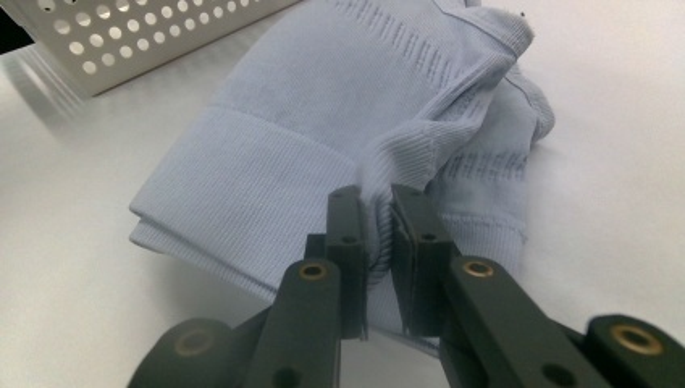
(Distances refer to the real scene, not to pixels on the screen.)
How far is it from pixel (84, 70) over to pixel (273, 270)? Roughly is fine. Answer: 0.27 metres
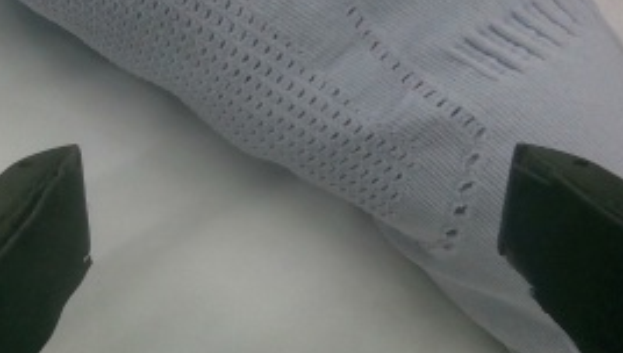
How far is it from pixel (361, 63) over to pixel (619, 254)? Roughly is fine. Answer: 0.07 metres
